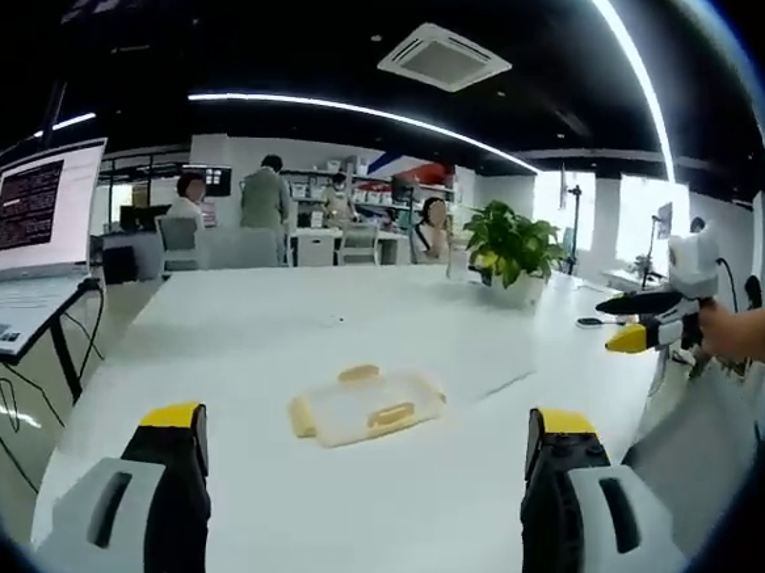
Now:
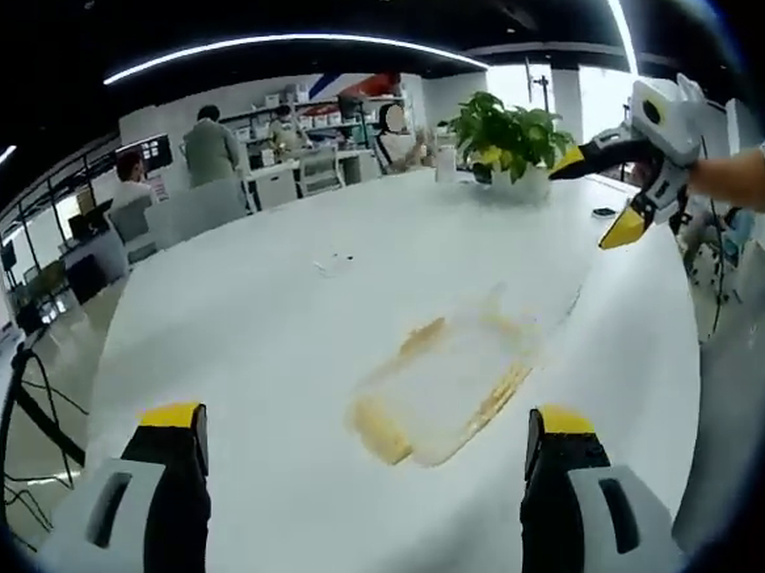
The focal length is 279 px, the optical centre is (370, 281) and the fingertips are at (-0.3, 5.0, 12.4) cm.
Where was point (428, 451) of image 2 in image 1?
[326, 438]
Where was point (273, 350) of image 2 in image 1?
[262, 361]
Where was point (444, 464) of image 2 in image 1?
[334, 449]
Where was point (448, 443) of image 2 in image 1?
[342, 438]
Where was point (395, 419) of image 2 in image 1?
[312, 415]
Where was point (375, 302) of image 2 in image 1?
[345, 352]
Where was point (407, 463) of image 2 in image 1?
[309, 440]
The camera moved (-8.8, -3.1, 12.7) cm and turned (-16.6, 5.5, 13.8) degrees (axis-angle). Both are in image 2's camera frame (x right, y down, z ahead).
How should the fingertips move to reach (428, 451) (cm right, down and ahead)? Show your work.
Match in image 1: (326, 438)
Lens distortion: too large to triangulate
Estimated depth: about 18.4 cm
Right of the camera: about 4.5 cm
Down from the camera: about 13.2 cm
Offset = (right, down, depth) - fingertips = (4.5, 13.2, 18.4) - (-0.3, 5.0, 12.4) = (4.8, 8.2, 6.0) cm
Would the fingertips close on that exact spot? no
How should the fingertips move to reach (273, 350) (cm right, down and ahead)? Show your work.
Match in image 1: (262, 361)
Lens distortion: too large to triangulate
Estimated depth: about 30.8 cm
Right of the camera: about -11.4 cm
Down from the camera: about 8.2 cm
Offset = (right, down, depth) - fingertips = (-11.4, 8.2, 30.8) - (-0.3, 5.0, 12.4) = (-11.1, 3.2, 18.4) cm
Would the fingertips close on that exact spot? no
